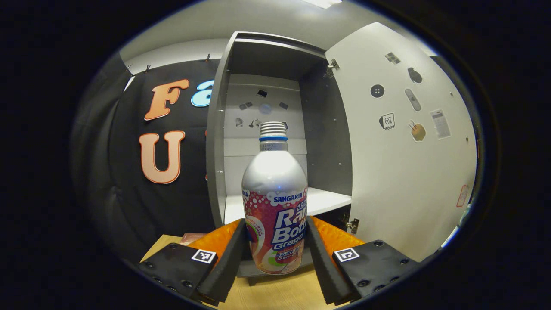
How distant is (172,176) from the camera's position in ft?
1.826

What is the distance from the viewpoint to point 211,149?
214 mm

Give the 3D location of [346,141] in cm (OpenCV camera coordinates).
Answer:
(21.8, -5.3, 37.1)

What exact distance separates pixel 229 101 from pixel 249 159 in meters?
0.297

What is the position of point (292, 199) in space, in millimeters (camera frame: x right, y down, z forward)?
(14, 36, 98)

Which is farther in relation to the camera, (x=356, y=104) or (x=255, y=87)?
(x=255, y=87)

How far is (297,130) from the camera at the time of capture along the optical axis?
1.980 ft

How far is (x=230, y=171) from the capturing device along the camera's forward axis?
49.4 centimetres

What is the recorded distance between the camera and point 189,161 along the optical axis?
0.594 meters

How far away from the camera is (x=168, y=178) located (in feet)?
1.796

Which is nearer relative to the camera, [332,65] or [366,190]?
[366,190]

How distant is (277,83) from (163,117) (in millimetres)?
656

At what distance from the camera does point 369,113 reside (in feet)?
0.883

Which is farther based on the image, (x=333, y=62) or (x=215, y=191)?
(x=333, y=62)

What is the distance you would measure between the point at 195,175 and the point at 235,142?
0.309m

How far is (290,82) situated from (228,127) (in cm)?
42.6

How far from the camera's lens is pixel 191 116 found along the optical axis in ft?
2.021
